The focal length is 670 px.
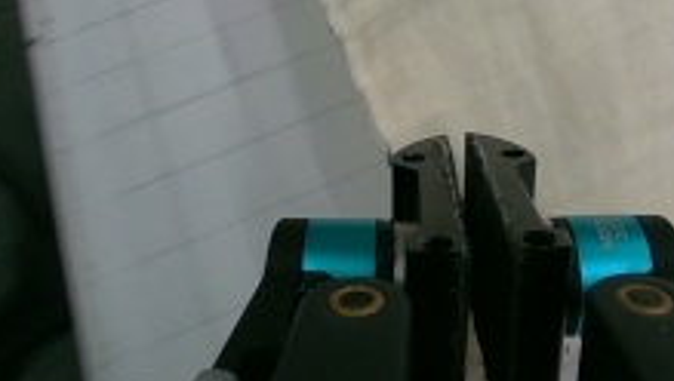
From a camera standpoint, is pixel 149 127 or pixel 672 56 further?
pixel 149 127

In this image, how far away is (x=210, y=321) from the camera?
14.5 centimetres

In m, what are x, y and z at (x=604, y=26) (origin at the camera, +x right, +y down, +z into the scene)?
(0.065, -0.040, 0.157)

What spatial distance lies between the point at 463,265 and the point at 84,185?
11.8 cm

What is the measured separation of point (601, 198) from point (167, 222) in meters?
0.098

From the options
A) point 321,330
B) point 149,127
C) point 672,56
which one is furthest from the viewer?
point 149,127

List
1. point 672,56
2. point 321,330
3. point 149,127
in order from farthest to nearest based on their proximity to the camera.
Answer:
point 149,127, point 672,56, point 321,330

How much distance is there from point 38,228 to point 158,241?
15.7 centimetres

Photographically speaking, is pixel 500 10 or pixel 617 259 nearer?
pixel 617 259

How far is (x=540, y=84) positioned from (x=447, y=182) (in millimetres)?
72

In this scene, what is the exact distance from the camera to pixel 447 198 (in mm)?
91

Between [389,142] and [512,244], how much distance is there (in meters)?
0.080

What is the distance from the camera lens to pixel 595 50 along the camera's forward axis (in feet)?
0.508

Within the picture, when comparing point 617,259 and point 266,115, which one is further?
point 266,115

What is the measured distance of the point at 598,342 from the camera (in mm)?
66

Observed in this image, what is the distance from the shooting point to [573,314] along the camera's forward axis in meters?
0.080

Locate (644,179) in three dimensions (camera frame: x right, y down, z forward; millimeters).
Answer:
(68, -2, 142)

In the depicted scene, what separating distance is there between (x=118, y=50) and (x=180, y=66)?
0.066ft

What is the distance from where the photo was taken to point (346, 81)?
0.169 metres

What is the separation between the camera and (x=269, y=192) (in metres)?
0.158

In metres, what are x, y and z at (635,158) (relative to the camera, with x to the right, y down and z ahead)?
(0.067, -0.007, 0.145)

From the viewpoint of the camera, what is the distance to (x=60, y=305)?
279mm

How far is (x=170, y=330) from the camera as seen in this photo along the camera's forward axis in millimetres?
146
